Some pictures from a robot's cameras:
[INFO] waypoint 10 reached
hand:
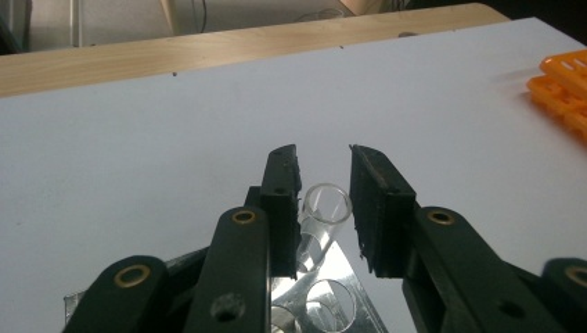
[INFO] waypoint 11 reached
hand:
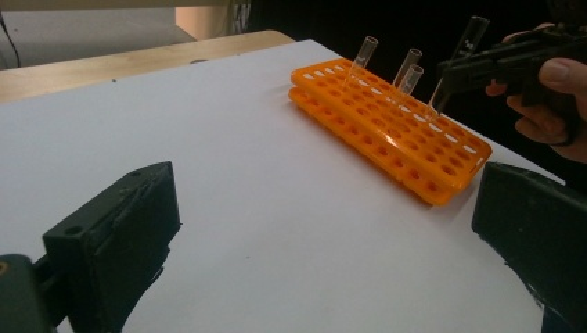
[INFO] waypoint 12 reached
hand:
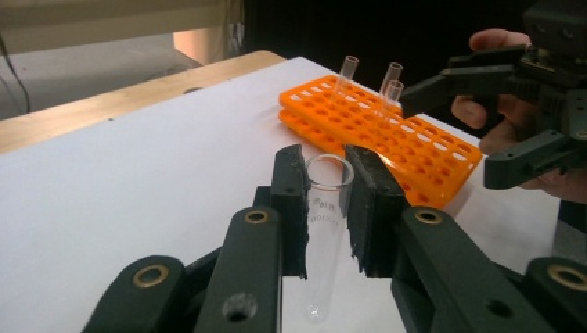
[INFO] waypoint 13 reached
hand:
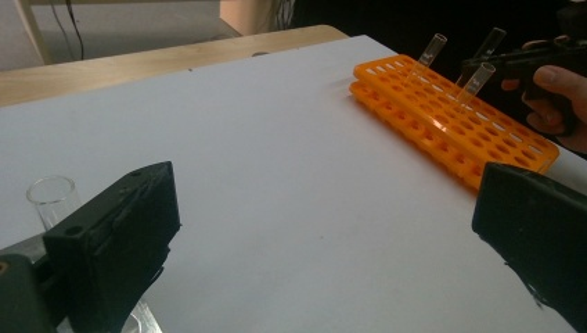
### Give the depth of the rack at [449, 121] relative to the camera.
roughly 34.7 cm

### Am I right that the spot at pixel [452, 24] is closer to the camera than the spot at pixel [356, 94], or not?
no

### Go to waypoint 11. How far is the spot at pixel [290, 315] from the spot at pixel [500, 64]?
roughly 27.1 cm

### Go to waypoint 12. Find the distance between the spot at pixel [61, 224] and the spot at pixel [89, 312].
roughly 9.3 cm

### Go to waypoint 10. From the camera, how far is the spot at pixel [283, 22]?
roughly 174.2 cm

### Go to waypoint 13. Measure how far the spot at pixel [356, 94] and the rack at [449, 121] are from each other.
roughly 12.3 cm

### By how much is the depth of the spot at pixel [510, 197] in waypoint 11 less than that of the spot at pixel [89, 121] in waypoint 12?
32.5 cm

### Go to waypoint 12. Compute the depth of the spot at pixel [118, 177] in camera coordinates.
roughly 31.2 cm

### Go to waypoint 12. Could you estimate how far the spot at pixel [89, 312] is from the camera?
roughly 21.2 cm

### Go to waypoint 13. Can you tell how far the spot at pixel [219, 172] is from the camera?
roughly 28.4 cm

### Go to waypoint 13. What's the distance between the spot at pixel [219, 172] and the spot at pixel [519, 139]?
roughly 35.0 cm

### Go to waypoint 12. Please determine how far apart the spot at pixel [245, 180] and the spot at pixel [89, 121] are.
roughly 24.7 cm

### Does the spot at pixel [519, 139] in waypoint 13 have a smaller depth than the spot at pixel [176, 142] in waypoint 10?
no

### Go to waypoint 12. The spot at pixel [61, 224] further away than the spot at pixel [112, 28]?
no

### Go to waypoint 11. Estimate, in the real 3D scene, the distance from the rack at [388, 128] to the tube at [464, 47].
roughly 10.5 cm

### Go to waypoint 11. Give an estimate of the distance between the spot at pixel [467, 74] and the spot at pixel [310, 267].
roughly 21.8 cm

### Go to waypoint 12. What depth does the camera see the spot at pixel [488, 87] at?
roughly 22.2 cm

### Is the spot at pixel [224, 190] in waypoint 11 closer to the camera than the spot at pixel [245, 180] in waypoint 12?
yes

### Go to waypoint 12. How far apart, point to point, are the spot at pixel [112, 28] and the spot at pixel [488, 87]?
roughly 161.2 cm

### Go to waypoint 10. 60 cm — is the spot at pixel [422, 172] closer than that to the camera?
yes

